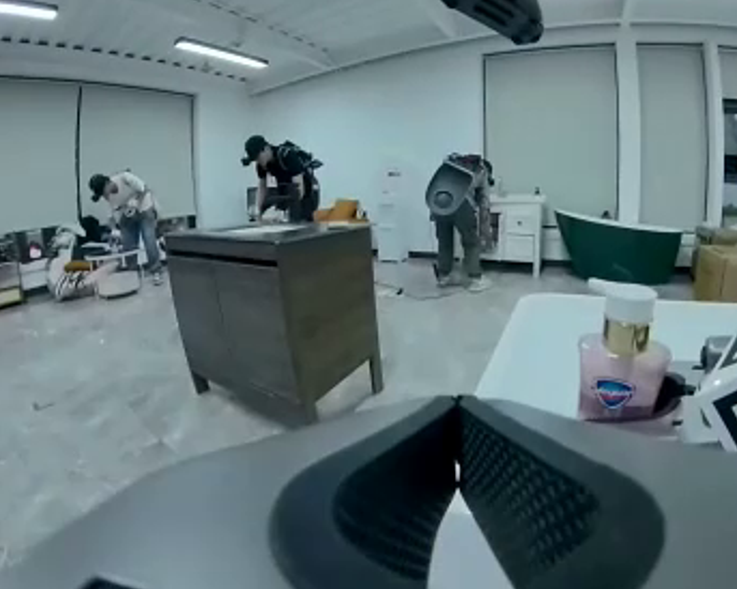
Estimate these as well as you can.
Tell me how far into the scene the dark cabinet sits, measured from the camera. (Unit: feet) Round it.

approximately 3 ft

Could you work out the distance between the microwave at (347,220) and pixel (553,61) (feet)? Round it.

The camera can't see the microwave from here.

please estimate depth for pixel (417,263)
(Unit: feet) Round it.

approximately 12 ft

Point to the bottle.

(624,362)

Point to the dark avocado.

This image doesn't seem to have a dark avocado in it.

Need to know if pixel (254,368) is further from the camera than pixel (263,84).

no

